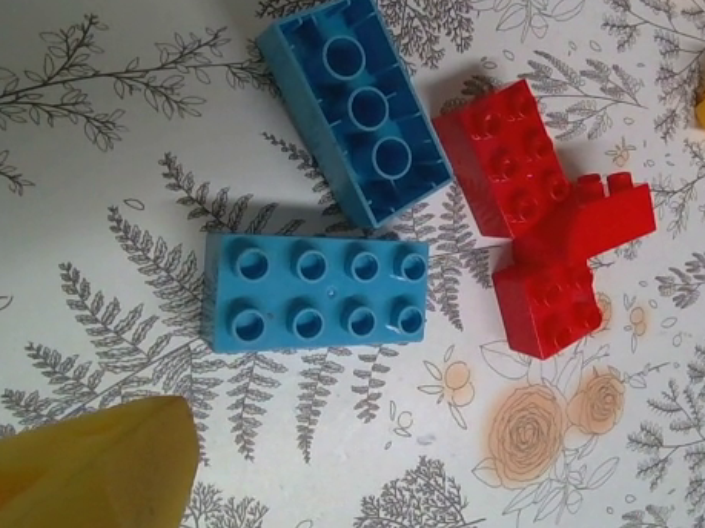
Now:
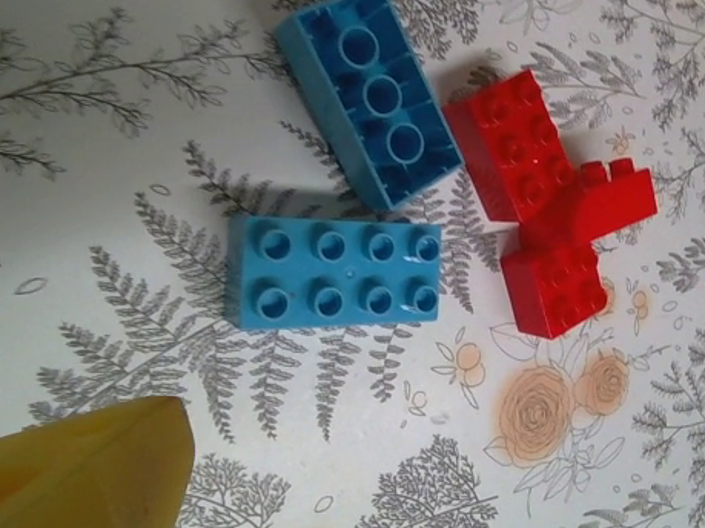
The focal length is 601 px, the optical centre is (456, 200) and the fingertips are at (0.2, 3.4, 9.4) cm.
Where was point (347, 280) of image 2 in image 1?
[328, 299]
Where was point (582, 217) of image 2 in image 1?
[578, 233]
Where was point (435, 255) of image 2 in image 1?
[422, 273]
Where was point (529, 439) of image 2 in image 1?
[519, 460]
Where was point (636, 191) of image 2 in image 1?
[634, 206]
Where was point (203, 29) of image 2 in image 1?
[182, 37]
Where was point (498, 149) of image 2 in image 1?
[490, 163]
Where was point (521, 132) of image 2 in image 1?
[514, 146]
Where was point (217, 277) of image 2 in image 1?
[193, 294]
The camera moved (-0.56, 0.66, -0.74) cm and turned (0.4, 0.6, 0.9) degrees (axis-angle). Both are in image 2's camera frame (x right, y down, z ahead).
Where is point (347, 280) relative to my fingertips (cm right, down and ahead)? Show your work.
Match in image 1: (328, 299)
Lens distortion: small
With the camera's turn undone = (328, 299) rotated by (-0.4, -0.6, -0.9) degrees = (323, 306)
Parallax in y = 306 − 280 = 26 px
Pixels from centre = 306 − 200 = 106 px
Depth = (focal length × move down − pixels from centre × move ahead) ÷ parallax = (601 × 0.66 − 106 × (-0.74)) ÷ 26 = (396.66 − (-78.44)) ÷ 26 = 475.1 ÷ 26 = 18.3 cm
Right of the camera = (x − centre x) × depth ÷ focal length = (347 − 456) × 18.3 ÷ 601 = -3.3 cm
Down from the camera = (y − centre y) × depth ÷ focal length = (280 − 200) × 18.3 ÷ 601 = 2.4 cm
From the fingertips = (right, down, depth) − fingertips = (-3.3, 2.4, 18.3) − (0.2, 3.4, 9.4) = (-3.5, -1.0, 8.9) cm
Between the fingers? no
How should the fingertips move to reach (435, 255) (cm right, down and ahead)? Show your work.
Match in image 1: (422, 273)
Lens distortion: small
With the camera's turn undone = (422, 273) rotated by (-0.4, -0.6, -0.9) degrees = (417, 278)
Parallax in y = 278 − 255 = 23 px
Pixels from centre = 278 − 200 = 78 px
Depth = (focal length × move down − pixels from centre × move ahead) ÷ parallax = (601 × 0.66 − 78 × (-0.74)) ÷ 23 = (396.66 − (-57.72)) ÷ 23 = 454.38 ÷ 23 = 19.8 cm
Right of the camera = (x − centre x) × depth ÷ focal length = (435 − 456) × 19.8 ÷ 601 = -0.7 cm
Down from the camera = (y − centre y) × depth ÷ focal length = (255 − 200) × 19.8 ÷ 601 = 1.8 cm
From the fingertips = (right, down, depth) − fingertips = (-0.7, 1.8, 19.8) − (0.2, 3.4, 9.4) = (-0.9, -1.6, 10.4) cm
Between the fingers? no
